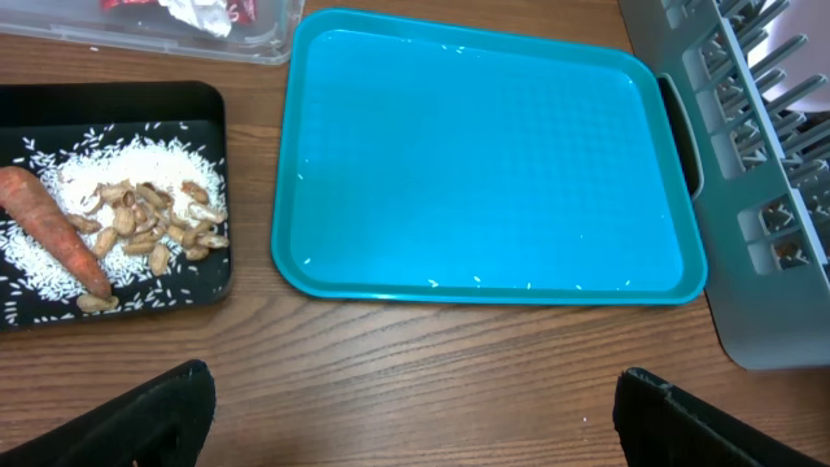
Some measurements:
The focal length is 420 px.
Operator: Side offset from my fingertips to the dish rack at (x=754, y=144)?
Robot: right: 31.1 cm
Operator: What is the remaining forward travel for the fingers to reach the dish rack at (x=754, y=144)?
Robot: 31.1 cm
Operator: The gripper needs to line up with the black tray at (x=49, y=112); what side-to-side move does that take?
Robot: left: 29.3 cm
